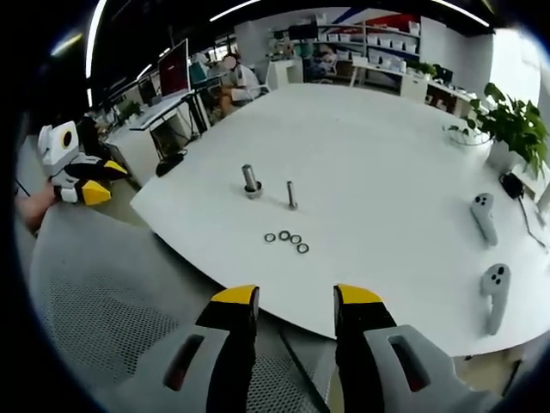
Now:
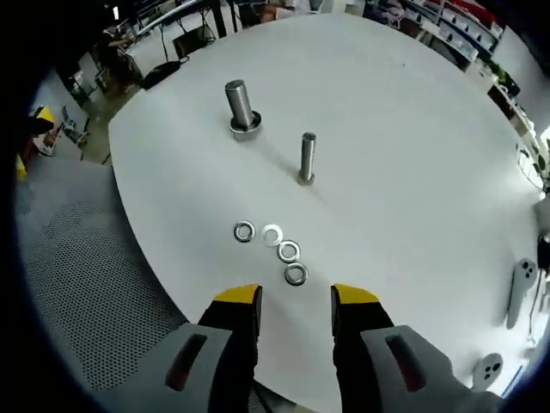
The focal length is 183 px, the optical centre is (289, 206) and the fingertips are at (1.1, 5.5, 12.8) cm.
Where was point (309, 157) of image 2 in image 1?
[292, 194]
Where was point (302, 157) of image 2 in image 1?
[289, 195]
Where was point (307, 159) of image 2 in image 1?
[291, 195]
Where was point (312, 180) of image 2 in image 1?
[296, 206]
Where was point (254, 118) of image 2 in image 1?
[257, 185]
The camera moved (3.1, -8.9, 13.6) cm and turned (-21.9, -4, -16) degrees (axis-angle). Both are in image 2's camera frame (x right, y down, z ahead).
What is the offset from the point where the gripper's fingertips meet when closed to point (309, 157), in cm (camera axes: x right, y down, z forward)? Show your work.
In image 1: (292, 194)
Lens distortion: small
Without the rotation = (292, 194) rotated by (21.9, 4, 16) degrees = (320, 122)
Shift in y = 122 - 157 = -35 px
Pixels from centre = 122 - 206 = -84 px
Depth = (focal length × move down - pixels from centre × move ahead) / shift = (183 × (-8.9) - (-84) × 13.6) / (-35) = (-1628.7 - (-1142.4)) / (-35) = -486.3 / (-35) = 13.9 cm
Right of the camera ≈ 1.6 cm
Down from the camera ≈ -3.9 cm
From the fingertips = (right, down, depth) - fingertips = (1.6, -3.9, 13.9) - (1.1, 5.5, 12.8) = (0.5, -9.4, 1.1) cm
Between the fingers? no
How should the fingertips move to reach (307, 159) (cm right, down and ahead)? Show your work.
In image 1: (291, 195)
Lens distortion: small
Without the rotation = (291, 195) rotated by (21.9, 4, 16) degrees = (318, 123)
Shift in y = 123 - 159 = -36 px
Pixels from centre = 123 - 206 = -83 px
Depth = (focal length × move down - pixels from centre × move ahead) / shift = (183 × (-8.9) - (-83) × 13.6) / (-36) = (-1628.7 - (-1128.8)) / (-36) = -499.9 / (-36) = 13.9 cm
Right of the camera = (x - centre x) × depth / focal length = (307 - 289) × 13.9 / 183 = 1.4 cm
Down from the camera = (y - centre y) × depth / focal length = (159 - 206) × 13.9 / 183 = -3.6 cm
From the fingertips = (right, down, depth) - fingertips = (1.4, -3.6, 13.9) - (1.1, 5.5, 12.8) = (0.3, -9.1, 1.1) cm
Between the fingers? no
